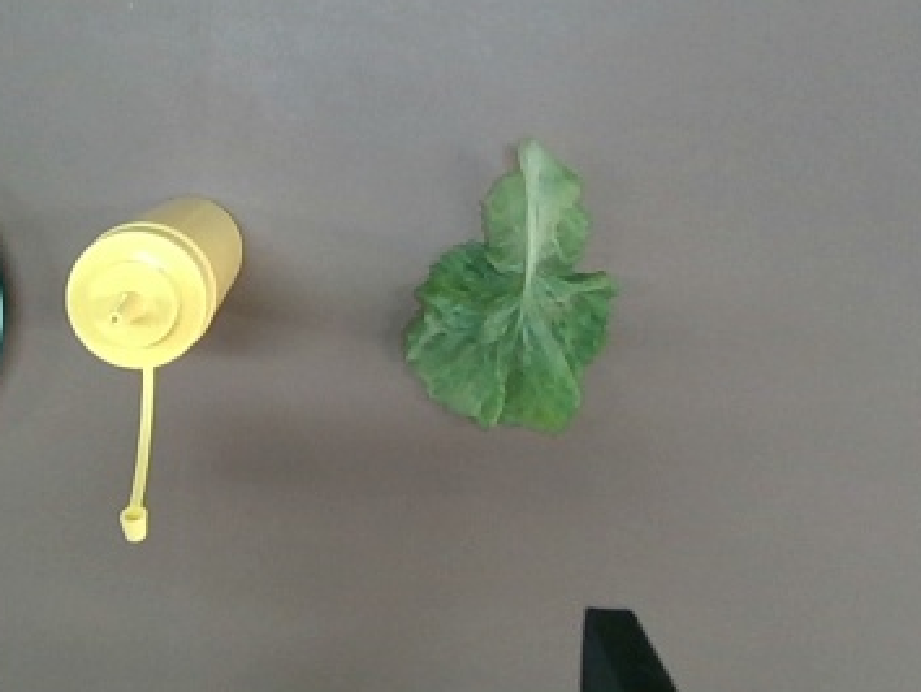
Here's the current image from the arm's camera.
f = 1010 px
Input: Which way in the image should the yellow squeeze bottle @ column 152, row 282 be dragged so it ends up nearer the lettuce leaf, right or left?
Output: right
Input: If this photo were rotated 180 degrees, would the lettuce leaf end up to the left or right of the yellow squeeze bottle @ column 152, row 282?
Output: left
